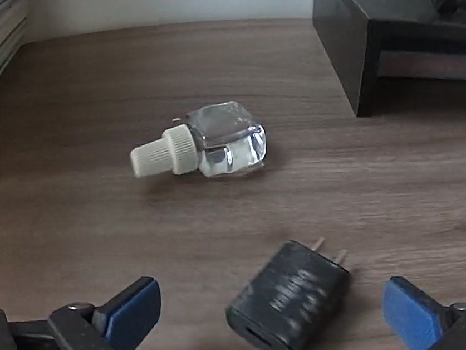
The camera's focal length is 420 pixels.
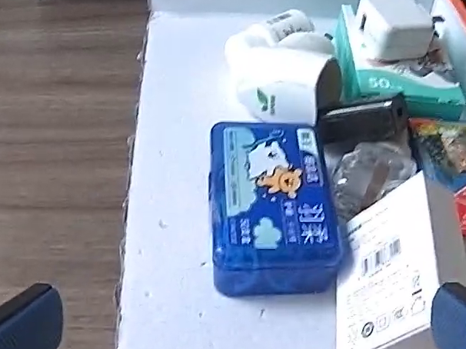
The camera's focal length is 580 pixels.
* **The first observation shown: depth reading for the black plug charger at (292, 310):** 16 centimeters
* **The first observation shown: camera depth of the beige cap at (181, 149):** 23 centimeters
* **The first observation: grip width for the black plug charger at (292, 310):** 3 centimeters
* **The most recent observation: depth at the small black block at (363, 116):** 31 centimeters
